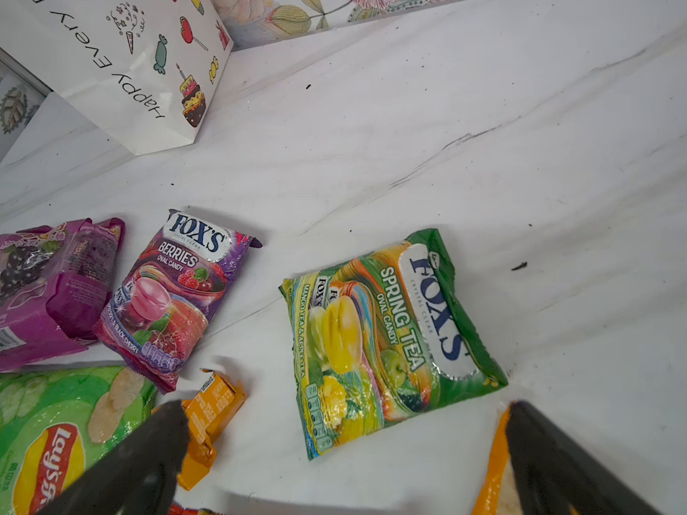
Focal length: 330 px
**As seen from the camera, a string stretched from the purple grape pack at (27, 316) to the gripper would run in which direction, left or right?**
right

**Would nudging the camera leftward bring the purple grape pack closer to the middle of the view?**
yes

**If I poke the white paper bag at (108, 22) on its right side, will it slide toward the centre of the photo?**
no

